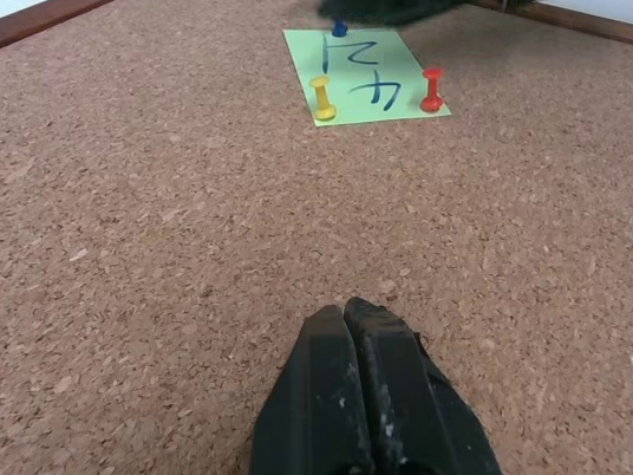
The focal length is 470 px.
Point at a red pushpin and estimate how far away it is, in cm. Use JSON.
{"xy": [432, 103], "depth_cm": 16.3}
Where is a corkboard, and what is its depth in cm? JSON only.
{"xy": [147, 213], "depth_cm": 12.6}
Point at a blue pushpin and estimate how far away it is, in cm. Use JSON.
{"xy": [340, 28], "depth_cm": 19.9}
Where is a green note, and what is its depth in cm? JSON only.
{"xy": [377, 83], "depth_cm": 17.6}
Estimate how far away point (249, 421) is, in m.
0.091
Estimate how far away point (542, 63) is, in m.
0.196
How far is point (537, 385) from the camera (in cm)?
9.9
